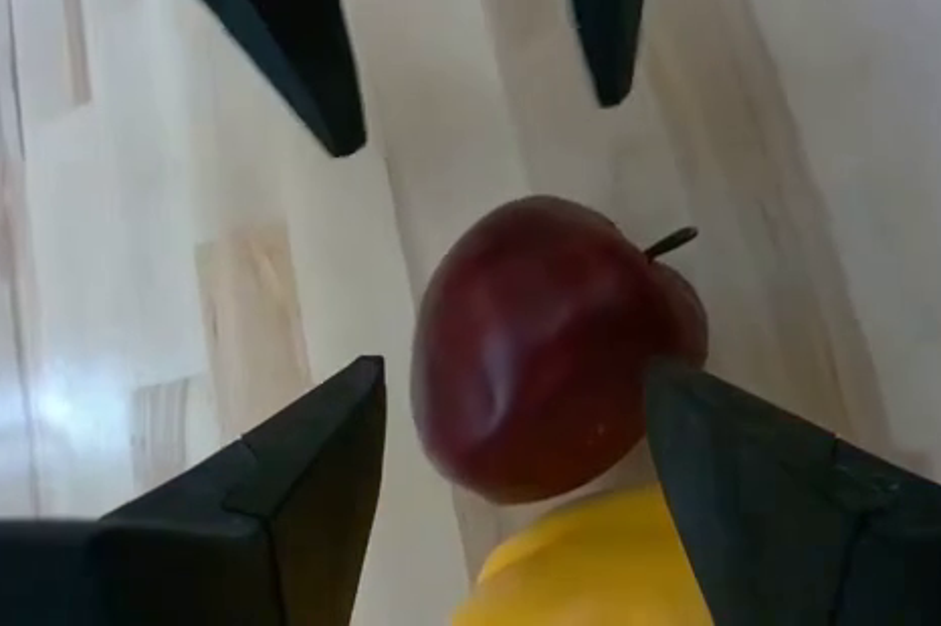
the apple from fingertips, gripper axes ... right: 1.1 cm, then up: 0.1 cm, then forward: 3.1 cm
